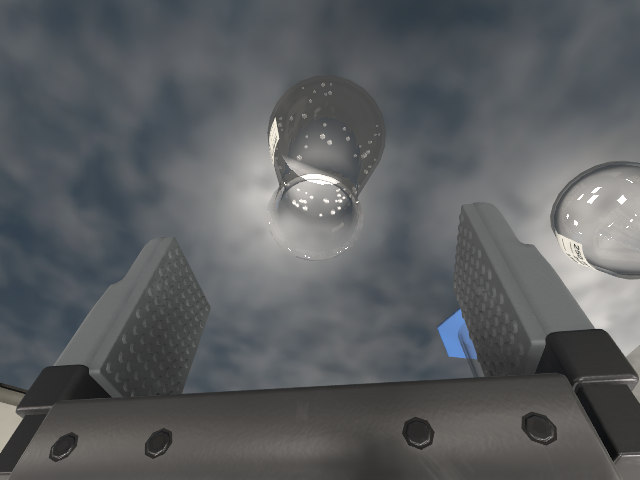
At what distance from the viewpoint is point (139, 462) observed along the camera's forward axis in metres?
0.060

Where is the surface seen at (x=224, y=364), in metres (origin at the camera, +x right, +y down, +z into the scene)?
(-0.105, 0.136, 0.398)

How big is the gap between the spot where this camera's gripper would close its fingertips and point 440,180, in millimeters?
187

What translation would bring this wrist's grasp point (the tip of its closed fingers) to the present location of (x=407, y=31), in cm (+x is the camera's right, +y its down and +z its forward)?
(5.7, -14.3, 10.4)

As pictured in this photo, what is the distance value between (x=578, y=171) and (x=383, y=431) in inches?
11.67

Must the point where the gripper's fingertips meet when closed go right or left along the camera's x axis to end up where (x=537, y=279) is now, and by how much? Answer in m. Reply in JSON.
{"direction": "right", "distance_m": 0.051}

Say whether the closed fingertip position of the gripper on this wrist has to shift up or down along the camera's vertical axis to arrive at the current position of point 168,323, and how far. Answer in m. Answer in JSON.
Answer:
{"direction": "down", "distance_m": 0.018}

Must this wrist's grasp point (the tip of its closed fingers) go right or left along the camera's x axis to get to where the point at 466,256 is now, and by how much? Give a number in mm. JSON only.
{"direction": "right", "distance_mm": 45}

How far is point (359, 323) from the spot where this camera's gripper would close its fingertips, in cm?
24.3

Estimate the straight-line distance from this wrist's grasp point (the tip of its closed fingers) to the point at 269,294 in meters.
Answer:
0.225

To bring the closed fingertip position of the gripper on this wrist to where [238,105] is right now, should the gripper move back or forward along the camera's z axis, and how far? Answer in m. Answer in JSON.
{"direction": "forward", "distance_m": 0.132}

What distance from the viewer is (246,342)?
14.94 inches

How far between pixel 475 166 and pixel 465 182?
14mm

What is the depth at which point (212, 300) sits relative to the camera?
354mm

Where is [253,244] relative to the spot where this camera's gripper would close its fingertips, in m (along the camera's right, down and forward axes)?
(-0.059, -0.004, 0.189)

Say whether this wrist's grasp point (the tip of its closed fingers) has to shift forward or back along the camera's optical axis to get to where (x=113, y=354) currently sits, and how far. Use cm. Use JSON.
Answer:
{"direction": "back", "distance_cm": 4.1}

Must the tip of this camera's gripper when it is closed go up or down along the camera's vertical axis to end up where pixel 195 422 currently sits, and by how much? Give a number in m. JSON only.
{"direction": "down", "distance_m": 0.024}

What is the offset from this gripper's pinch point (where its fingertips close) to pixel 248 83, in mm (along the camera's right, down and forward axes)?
(-50, -118, 124)

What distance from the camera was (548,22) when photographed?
0.229 m

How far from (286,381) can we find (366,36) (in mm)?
343
